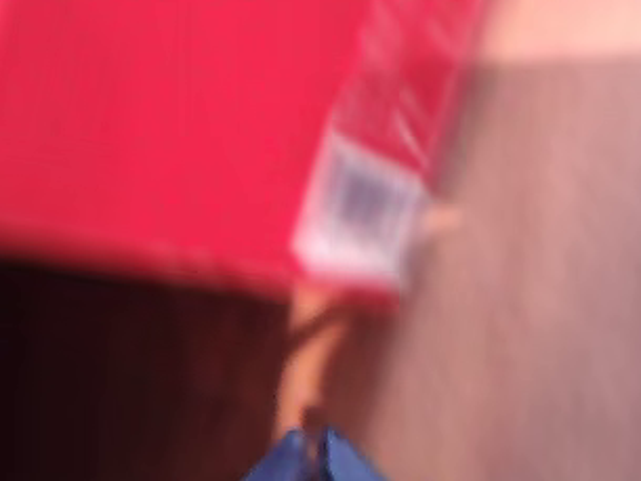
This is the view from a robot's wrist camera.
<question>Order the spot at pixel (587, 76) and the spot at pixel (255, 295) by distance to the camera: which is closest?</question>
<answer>The spot at pixel (587, 76)</answer>
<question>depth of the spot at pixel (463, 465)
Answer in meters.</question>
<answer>0.179 m</answer>
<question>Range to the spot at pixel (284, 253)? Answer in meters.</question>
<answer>0.141 m</answer>
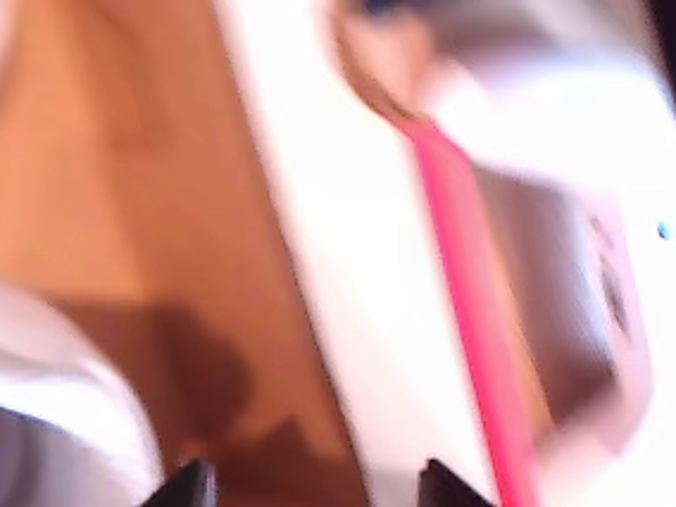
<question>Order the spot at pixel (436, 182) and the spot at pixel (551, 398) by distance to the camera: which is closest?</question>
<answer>The spot at pixel (436, 182)</answer>
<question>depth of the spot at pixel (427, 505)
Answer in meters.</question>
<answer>0.119 m</answer>
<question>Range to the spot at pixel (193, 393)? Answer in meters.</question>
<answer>0.263 m</answer>
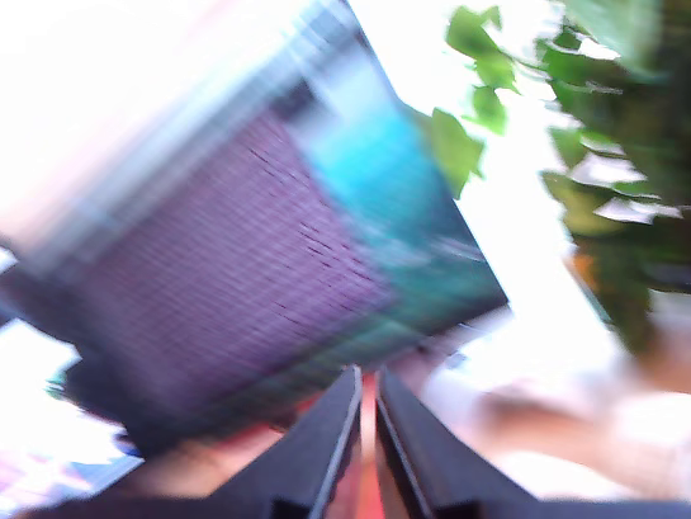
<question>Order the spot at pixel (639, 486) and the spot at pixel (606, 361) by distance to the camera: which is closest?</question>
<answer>The spot at pixel (639, 486)</answer>
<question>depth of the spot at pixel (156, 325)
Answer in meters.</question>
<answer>0.660 m</answer>
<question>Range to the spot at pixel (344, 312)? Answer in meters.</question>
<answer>0.538 m</answer>
